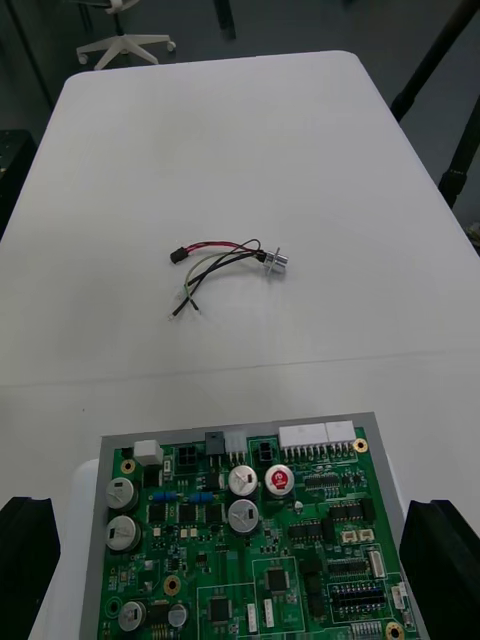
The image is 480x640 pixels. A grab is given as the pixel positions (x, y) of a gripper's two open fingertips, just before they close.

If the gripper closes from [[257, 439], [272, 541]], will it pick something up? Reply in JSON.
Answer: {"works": false, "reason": "blocked"}

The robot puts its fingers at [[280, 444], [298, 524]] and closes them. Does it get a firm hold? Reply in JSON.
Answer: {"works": true}

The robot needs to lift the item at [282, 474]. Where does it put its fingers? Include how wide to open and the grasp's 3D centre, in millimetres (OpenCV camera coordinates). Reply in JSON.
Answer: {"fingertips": [[270, 456], [289, 515]], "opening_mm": 37, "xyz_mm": [28, 103, 247]}

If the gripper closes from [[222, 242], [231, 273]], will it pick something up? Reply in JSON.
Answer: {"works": true}

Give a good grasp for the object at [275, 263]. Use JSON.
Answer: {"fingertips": [[226, 237], [235, 278]]}

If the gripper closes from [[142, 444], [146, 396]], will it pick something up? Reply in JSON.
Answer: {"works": false, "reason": "finger_hits_object"}

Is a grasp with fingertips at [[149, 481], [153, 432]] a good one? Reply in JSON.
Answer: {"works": true}

